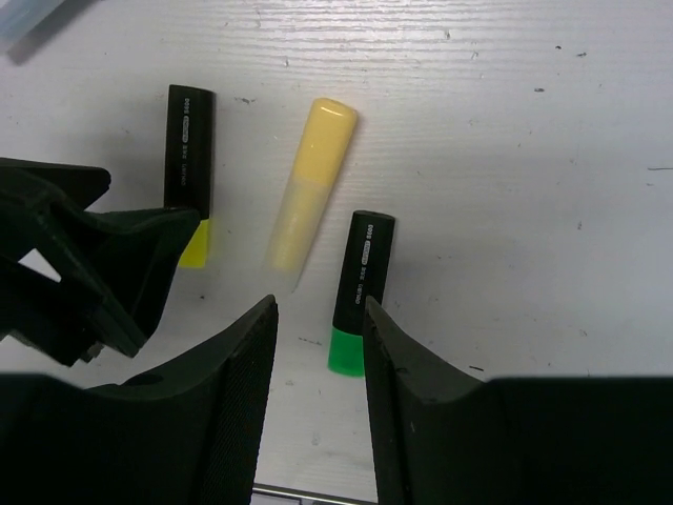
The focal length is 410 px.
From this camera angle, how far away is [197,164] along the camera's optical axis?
0.231 meters

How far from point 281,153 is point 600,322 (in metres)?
0.206

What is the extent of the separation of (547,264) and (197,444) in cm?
21.4

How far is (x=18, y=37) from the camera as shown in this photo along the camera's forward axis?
22.6 cm

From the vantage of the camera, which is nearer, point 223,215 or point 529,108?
point 529,108

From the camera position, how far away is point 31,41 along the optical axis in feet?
0.772

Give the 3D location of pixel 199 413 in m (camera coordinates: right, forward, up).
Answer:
(-0.022, 0.066, -0.025)

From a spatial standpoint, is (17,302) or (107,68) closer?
(17,302)

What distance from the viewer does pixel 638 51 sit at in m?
0.183

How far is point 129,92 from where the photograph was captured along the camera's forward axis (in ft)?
0.773

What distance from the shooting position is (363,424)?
0.293m

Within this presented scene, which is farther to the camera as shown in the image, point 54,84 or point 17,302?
point 54,84

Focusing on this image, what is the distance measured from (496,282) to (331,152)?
11.9cm

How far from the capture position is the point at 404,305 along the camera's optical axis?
0.827 feet

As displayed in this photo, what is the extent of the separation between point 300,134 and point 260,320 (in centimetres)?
13.9

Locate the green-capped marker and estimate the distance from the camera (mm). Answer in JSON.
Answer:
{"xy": [360, 288], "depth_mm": 237}

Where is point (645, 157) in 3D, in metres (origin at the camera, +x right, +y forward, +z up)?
(0.150, 0.198, 0.049)

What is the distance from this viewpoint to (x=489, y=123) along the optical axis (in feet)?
0.676

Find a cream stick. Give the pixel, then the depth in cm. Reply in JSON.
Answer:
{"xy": [306, 196], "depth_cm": 22.2}
